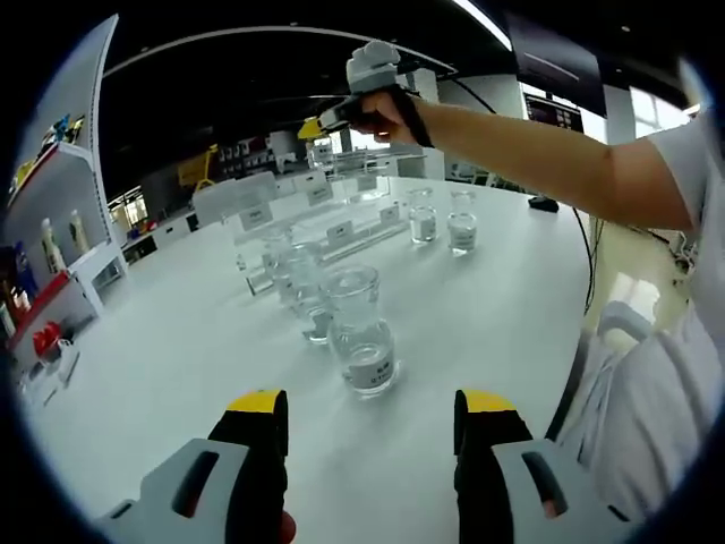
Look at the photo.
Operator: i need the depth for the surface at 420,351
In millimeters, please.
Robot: 202 millimeters
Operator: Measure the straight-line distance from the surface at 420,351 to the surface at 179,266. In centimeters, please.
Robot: 62.9 centimeters
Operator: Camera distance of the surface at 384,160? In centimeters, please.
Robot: 292.7 centimeters
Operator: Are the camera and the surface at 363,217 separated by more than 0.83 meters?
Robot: no
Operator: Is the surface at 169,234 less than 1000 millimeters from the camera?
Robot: no
